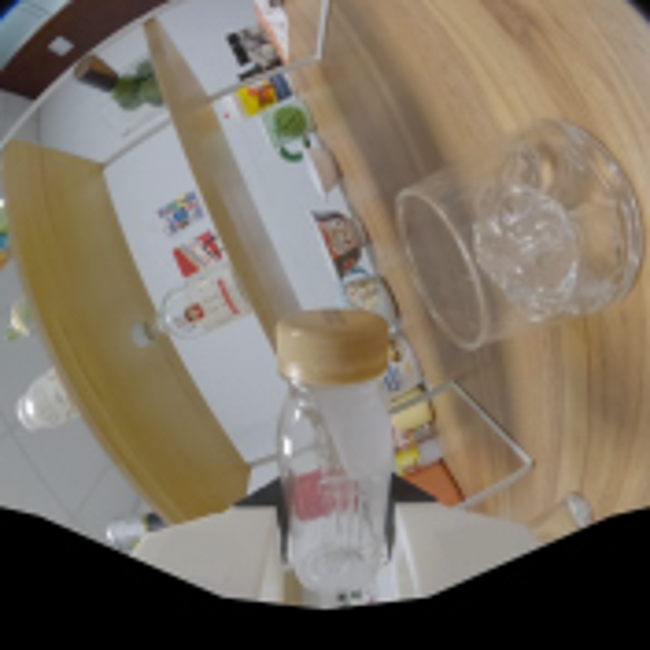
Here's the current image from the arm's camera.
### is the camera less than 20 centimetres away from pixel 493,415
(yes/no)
no

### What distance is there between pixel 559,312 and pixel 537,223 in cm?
3.2 centimetres

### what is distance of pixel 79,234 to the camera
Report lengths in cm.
24.6 centimetres

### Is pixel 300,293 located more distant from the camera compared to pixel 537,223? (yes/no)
yes

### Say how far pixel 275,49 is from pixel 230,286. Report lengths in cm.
62.8 centimetres

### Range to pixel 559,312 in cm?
8.6 centimetres

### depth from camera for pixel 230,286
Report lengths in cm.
19.2 centimetres

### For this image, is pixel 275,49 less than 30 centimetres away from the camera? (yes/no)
no

